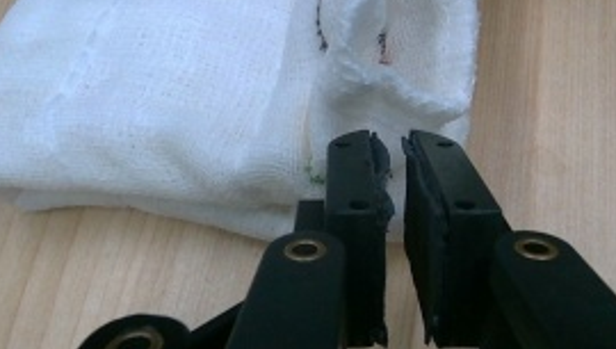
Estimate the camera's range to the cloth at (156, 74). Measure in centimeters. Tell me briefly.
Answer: Maybe 12.5cm.
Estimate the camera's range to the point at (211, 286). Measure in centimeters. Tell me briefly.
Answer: Maybe 13.4cm.
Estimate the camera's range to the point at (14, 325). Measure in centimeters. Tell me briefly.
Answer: Maybe 13.9cm.
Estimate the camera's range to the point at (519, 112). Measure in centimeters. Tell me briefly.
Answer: Maybe 13.9cm.
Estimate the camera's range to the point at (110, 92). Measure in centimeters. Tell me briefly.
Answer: Maybe 12.4cm.
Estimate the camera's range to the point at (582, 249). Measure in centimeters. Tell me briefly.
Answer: Maybe 12.0cm.
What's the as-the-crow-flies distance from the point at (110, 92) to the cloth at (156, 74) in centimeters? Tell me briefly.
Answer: Looks like 1.1cm.
